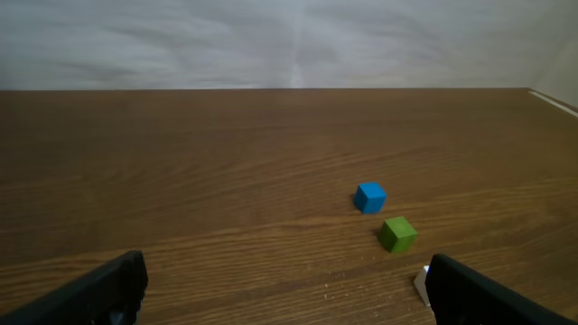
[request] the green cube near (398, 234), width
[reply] About 4.0 centimetres
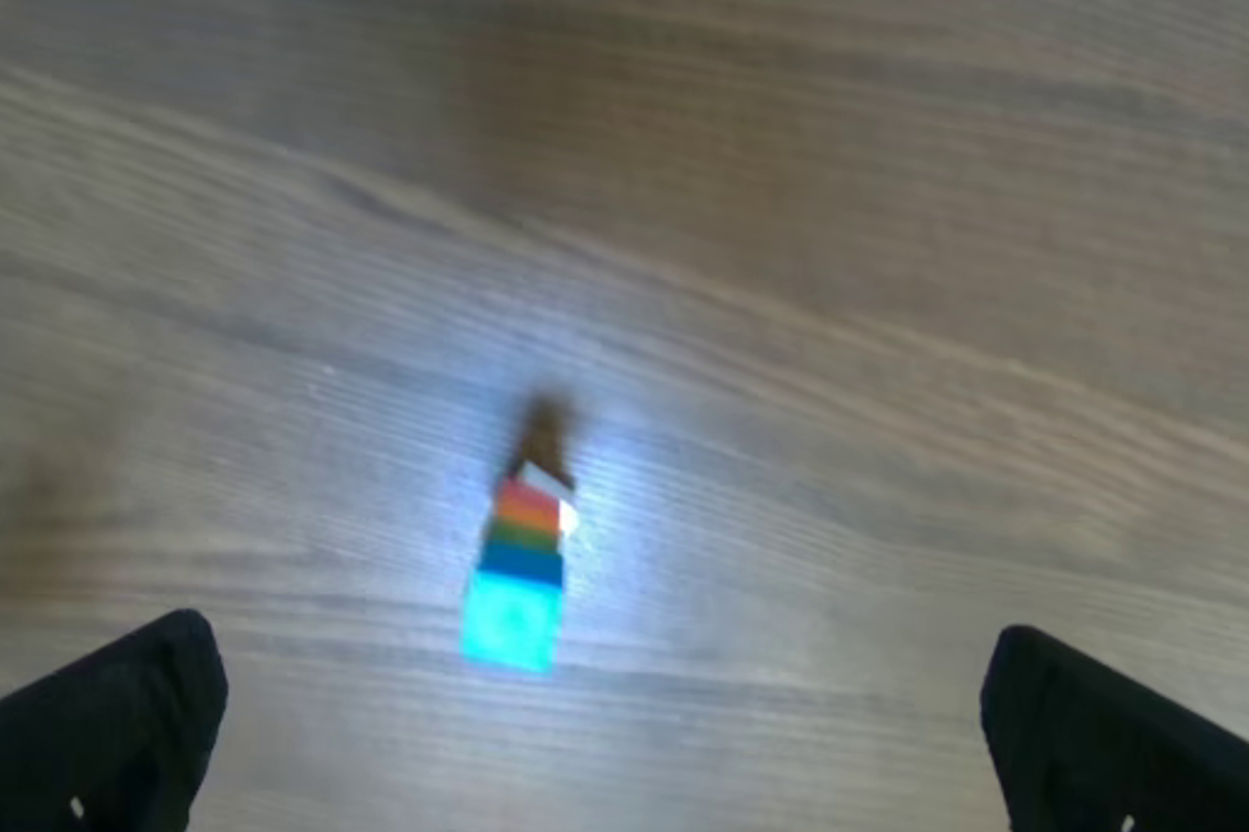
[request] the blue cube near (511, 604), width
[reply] About 2.7 centimetres
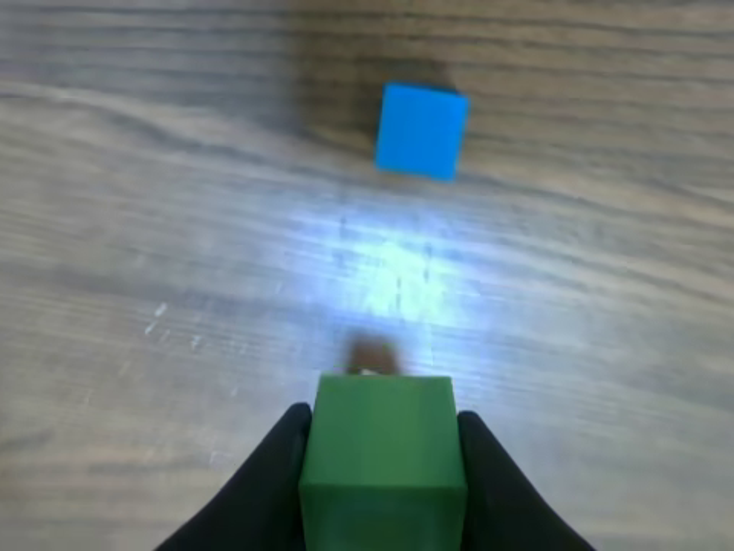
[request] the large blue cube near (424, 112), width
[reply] About 2.7 centimetres
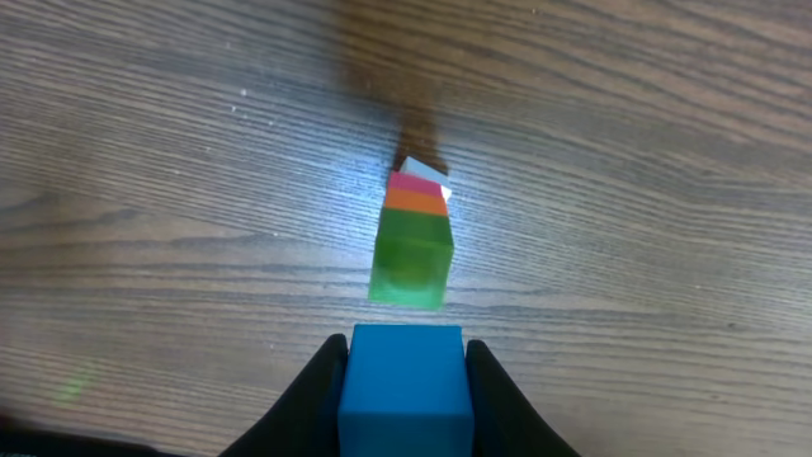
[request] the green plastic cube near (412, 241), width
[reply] About 2.5 centimetres
